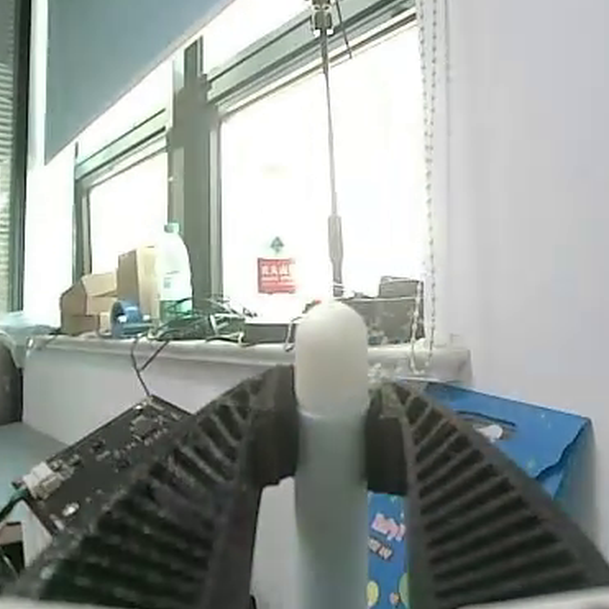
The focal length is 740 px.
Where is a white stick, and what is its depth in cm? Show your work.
Pixel: (337, 606)
Edge pixels: (297, 470), (363, 470)
Size in pixels = 363 - 297 = 66 px
Actual size ~ 1.1 cm
Distance = focal length * actual size / size in pixels = 740 * 1.1 / 66 = 12.3 cm
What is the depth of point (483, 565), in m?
0.086
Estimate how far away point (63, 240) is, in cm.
280.4
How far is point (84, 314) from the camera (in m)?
2.152
